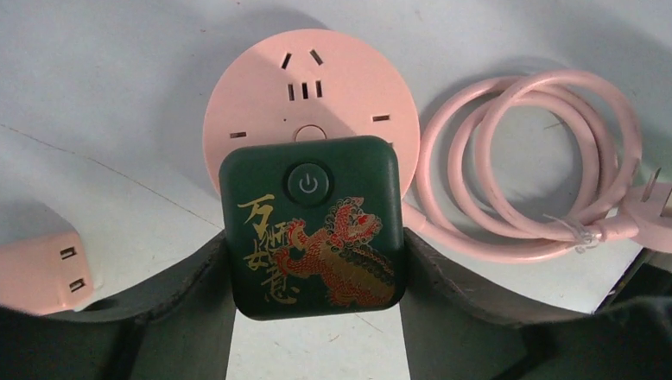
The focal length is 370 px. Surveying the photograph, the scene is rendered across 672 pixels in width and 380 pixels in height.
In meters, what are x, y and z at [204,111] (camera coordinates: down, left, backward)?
(-0.042, 0.071, -0.197)

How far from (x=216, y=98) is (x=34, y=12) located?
12.6 cm

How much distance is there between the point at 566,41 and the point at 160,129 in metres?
0.219

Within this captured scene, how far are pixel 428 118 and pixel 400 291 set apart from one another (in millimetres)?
112

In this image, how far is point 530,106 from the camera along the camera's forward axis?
0.198 meters

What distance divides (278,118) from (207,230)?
0.083 meters

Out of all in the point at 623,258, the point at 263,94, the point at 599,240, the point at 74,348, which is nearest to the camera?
the point at 74,348

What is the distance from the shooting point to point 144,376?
0.213ft

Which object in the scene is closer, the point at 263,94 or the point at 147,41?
the point at 263,94

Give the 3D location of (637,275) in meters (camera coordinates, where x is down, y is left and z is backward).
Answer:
(0.047, -0.167, -0.209)

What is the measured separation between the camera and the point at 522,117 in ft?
0.651

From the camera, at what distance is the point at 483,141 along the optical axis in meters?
0.190

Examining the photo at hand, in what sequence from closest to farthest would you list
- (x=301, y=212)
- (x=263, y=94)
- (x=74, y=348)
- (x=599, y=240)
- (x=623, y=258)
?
(x=74, y=348) → (x=301, y=212) → (x=263, y=94) → (x=599, y=240) → (x=623, y=258)

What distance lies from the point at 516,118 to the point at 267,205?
15.1 cm

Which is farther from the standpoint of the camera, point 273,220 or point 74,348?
point 273,220

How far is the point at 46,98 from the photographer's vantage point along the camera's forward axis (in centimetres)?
19.6

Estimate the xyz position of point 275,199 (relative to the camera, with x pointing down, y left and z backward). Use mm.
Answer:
(3, 19, -113)

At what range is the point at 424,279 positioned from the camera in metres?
0.107

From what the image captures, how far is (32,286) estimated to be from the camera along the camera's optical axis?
180 mm

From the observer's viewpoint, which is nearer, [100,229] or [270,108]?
[270,108]

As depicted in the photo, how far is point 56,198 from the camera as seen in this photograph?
7.96 inches

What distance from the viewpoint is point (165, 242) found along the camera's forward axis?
0.672ft

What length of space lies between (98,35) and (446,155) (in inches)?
7.74
